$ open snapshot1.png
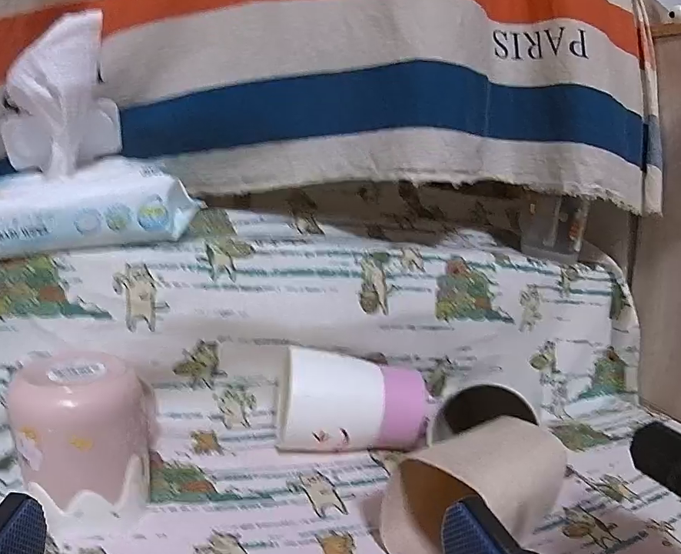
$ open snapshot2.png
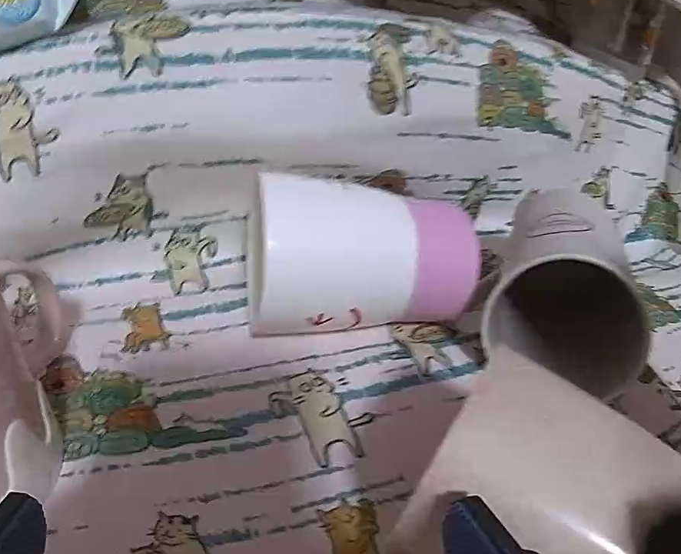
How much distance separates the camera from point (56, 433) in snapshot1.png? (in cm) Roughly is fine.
20 cm
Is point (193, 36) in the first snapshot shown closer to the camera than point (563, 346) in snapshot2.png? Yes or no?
no
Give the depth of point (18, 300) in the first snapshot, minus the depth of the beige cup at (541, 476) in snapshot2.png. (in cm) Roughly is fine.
20 cm
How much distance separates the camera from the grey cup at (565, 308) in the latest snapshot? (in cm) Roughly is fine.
28 cm
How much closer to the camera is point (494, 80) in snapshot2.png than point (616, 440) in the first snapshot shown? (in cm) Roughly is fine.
13 cm
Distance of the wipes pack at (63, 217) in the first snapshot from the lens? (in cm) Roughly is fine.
31 cm
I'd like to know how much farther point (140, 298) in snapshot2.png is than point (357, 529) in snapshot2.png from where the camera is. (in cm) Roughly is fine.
9 cm
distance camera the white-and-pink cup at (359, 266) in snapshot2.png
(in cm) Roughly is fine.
21 cm
